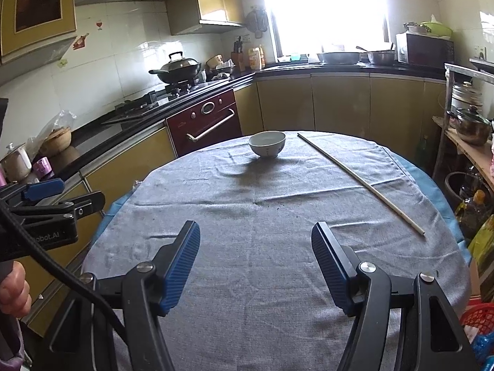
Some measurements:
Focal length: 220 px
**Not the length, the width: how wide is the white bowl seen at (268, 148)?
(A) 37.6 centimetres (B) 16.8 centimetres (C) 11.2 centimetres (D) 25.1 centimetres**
(C)

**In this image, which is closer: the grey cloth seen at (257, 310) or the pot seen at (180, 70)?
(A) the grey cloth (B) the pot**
(A)

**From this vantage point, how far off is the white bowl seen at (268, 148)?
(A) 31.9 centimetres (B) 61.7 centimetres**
(B)

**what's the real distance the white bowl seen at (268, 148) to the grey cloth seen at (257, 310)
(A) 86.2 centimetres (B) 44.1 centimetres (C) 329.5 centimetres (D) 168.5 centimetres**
(B)

